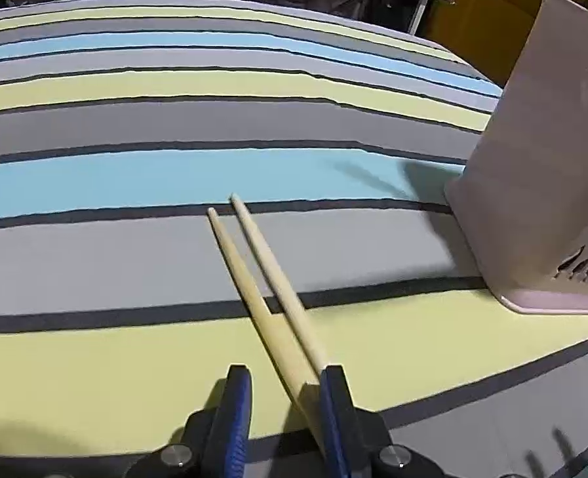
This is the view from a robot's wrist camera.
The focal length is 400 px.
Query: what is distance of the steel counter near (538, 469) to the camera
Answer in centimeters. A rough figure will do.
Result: Can't see any steel counter
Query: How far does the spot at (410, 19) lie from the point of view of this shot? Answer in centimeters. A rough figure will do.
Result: 120
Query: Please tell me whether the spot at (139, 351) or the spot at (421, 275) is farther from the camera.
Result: spot at (421, 275)
